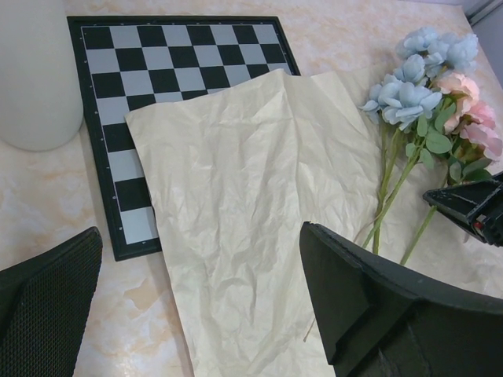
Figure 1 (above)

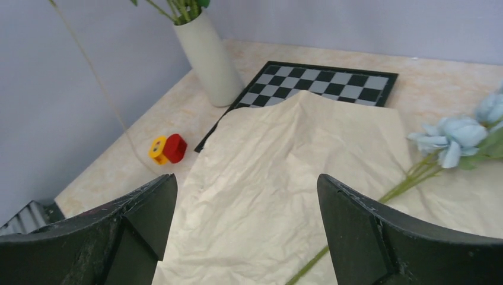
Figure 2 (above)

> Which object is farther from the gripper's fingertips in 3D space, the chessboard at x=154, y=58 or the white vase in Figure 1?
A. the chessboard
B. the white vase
A.
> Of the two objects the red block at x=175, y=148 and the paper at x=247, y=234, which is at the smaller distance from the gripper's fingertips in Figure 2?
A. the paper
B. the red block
A.
